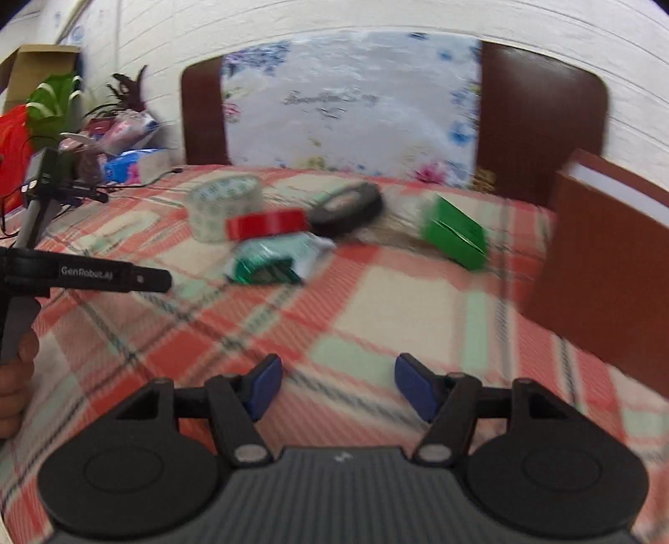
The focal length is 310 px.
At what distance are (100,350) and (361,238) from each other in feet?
0.78

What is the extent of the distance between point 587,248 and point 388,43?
407 millimetres

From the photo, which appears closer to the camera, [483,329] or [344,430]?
[344,430]

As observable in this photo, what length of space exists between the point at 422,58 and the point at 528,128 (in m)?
0.18

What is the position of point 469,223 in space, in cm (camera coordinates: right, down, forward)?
(11.7, -6.0, 26.7)

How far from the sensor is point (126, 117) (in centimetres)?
51.3

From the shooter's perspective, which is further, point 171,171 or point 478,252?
point 171,171

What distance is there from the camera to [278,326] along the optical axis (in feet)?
0.63

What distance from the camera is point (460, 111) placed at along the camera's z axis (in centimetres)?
37.1

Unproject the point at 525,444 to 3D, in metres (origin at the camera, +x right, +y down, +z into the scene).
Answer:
(0.040, 0.034, 0.053)

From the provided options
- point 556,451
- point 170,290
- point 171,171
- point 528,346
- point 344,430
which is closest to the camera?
point 556,451

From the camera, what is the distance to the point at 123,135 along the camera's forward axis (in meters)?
0.52

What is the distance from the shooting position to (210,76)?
1.593 feet

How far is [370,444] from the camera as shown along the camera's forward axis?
0.13 metres

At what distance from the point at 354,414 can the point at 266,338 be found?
0.240ft

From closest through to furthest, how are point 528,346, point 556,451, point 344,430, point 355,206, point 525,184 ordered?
point 556,451 → point 344,430 → point 528,346 → point 355,206 → point 525,184

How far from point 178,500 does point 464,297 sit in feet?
0.71

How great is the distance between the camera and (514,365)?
0.539 ft

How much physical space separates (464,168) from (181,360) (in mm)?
435

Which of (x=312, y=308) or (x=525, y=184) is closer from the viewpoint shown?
(x=312, y=308)

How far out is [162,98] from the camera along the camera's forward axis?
0.57 m

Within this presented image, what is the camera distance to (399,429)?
5.33 inches

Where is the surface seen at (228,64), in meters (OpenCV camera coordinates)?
(-0.223, -0.436, 0.456)
